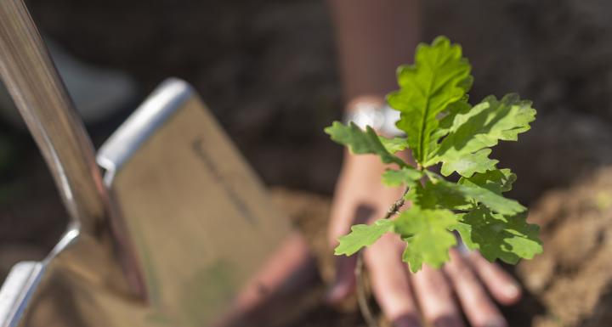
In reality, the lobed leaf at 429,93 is 4 cm wide.
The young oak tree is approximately 12 cm in width.
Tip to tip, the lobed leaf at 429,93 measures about 7 cm.
